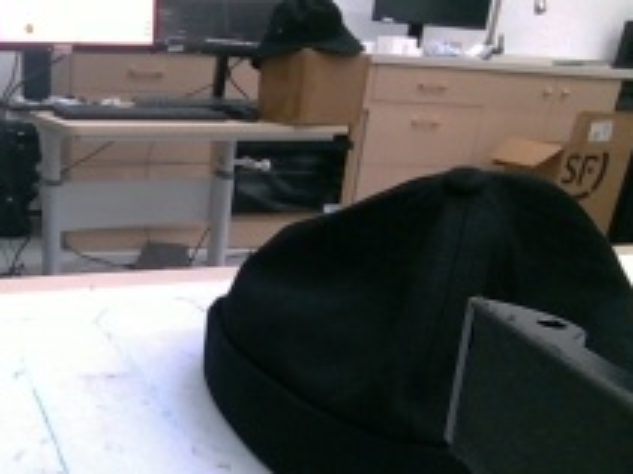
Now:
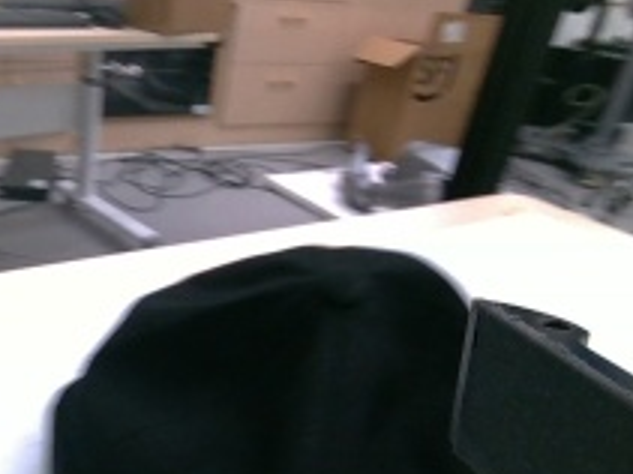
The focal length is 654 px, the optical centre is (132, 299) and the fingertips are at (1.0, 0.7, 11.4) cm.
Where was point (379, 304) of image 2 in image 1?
[495, 195]
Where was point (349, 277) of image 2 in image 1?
[469, 176]
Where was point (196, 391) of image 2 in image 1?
[334, 275]
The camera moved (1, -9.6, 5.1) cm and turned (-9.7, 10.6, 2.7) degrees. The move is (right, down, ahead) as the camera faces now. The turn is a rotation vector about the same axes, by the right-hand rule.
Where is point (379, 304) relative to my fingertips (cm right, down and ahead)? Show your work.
Match in image 1: (495, 195)
Lens distortion: small
Corrected for the turn = (495, 195) rotated by (9.7, -10.6, -2.7) degrees = (354, 76)
Parallax in y = 76 - 304 = -228 px
Pixels from centre = 76 - 299 = -223 px
Depth = (focal length · move down - pixels from centre · move ahead) / parallax = (654 · (-9.6) - (-223) · 5.1) / (-228) = (-6278.4 - (-1137.3)) / (-228) = -5141.1 / (-228) = 22.5 cm
Right of the camera = (x - centre x) · depth / focal length = (379 - 132) · 22.5 / 654 = 8.5 cm
Down from the camera = (y - centre y) · depth / focal length = (304 - 299) · 22.5 / 654 = 0.2 cm
From the fingertips = (right, down, depth) - fingertips = (8.5, 0.2, 22.5) - (1.0, 0.7, 11.4) = (7.5, -0.5, 11.1) cm
Between the fingers? no
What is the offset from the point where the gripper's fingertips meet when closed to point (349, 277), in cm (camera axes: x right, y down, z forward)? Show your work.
Match in image 1: (469, 176)
Lens distortion: small
Corrected for the turn = (469, 176) rotated by (9.7, -10.6, -2.7) degrees = (331, 57)
Parallax in y = 57 - 277 = -220 px
Pixels from centre = 57 - 299 = -242 px
Depth = (focal length · move down - pixels from centre · move ahead) / parallax = (654 · (-9.6) - (-242) · 5.1) / (-220) = (-6278.4 - (-1234.2)) / (-220) = -5044.2 / (-220) = 22.9 cm
Right of the camera = (x - centre x) · depth / focal length = (349 - 132) · 22.9 / 654 = 7.6 cm
Down from the camera = (y - centre y) · depth / focal length = (277 - 299) · 22.9 / 654 = -0.8 cm
From the fingertips = (right, down, depth) - fingertips = (7.6, -0.8, 22.9) - (1.0, 0.7, 11.4) = (6.6, -1.5, 11.5) cm
Between the fingers? no
